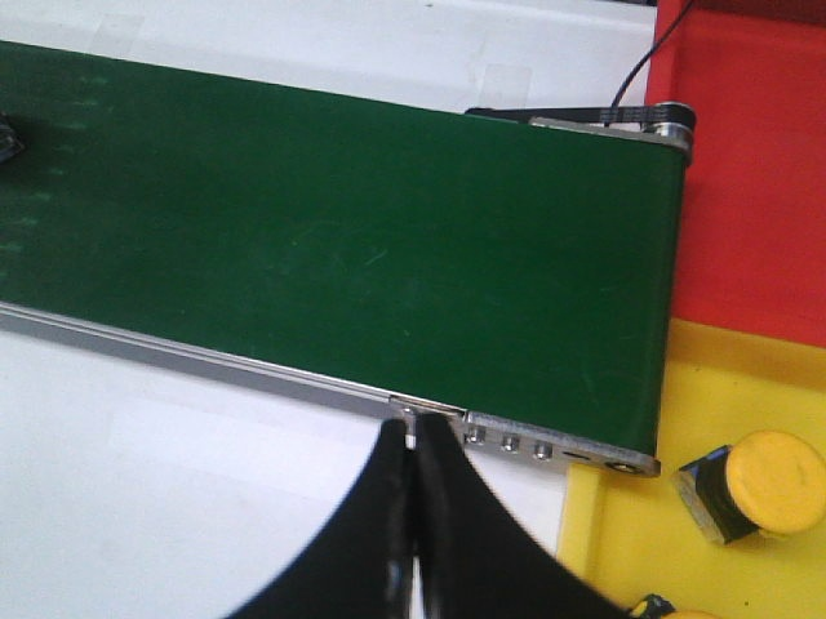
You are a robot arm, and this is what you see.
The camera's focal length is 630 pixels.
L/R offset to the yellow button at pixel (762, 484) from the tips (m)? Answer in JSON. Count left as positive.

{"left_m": -0.130}

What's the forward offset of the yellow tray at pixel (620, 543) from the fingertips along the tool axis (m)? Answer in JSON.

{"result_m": 0.148}

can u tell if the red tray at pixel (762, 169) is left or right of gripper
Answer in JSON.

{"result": "right"}

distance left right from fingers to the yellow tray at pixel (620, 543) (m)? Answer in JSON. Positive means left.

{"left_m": -0.097}

